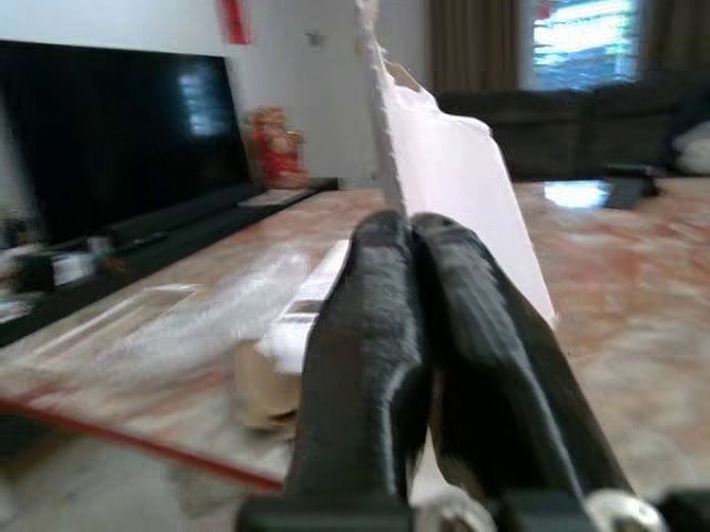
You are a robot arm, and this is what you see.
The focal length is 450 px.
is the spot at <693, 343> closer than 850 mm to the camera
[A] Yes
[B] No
A
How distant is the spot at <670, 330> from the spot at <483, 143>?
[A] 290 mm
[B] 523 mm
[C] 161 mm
A
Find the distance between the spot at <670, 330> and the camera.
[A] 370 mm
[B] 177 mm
A
